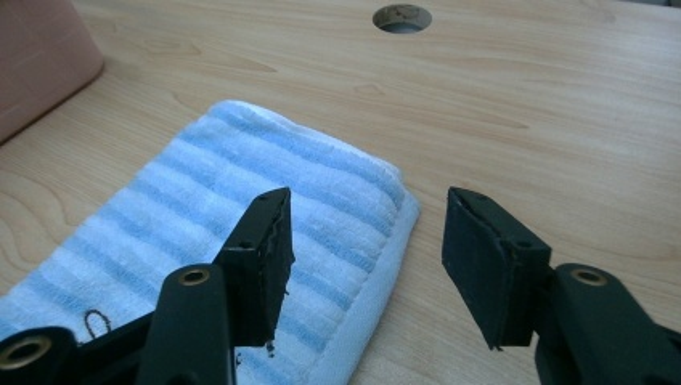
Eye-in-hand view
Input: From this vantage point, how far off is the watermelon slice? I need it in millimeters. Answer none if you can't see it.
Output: none
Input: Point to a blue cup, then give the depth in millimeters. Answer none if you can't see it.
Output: none
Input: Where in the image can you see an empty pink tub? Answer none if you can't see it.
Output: x=36, y=55
